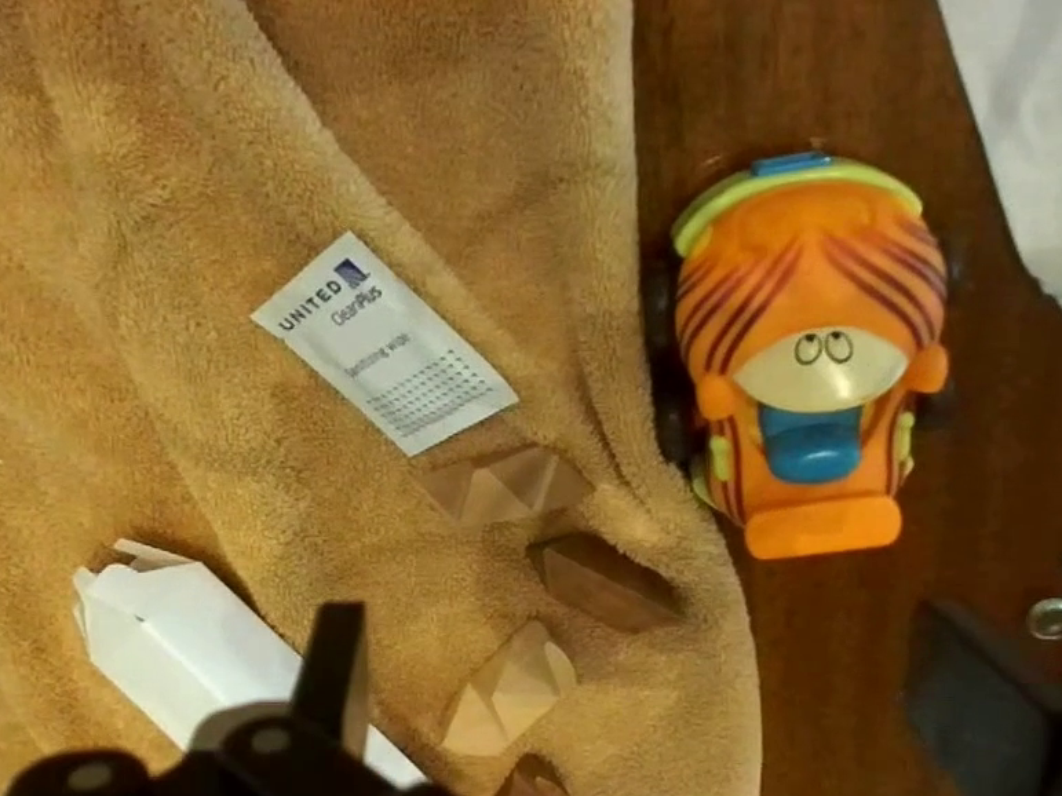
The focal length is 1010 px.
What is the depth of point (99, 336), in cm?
35.9
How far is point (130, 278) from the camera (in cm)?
33.7
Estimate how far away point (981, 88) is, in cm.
30.8
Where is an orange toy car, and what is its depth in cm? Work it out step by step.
Location: (805, 300)
Endpoints: (784, 157), (821, 553)
Span in the image = sqrt((821 - 784)**2 + (553 - 157)**2) = 398 px
Actual span ~ 12.4 cm
Depth = focal length * actual span / span in the image = 1010 * 12.4 / 398 = 31.5 cm
